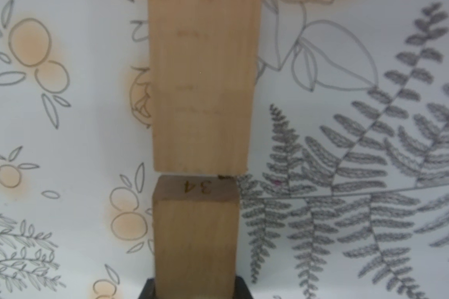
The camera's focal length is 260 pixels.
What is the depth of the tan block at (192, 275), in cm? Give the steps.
Physical size ≈ 2.4 cm
Edge pixels: (155, 275), (235, 275)
Size in the image = 235 - 155 = 80 px
Depth = focal length · physical size / size in the image = 260 · 2.4 / 80 = 7.8 cm
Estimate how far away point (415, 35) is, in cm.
7.0
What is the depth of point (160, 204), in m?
0.072
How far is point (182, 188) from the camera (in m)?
0.075
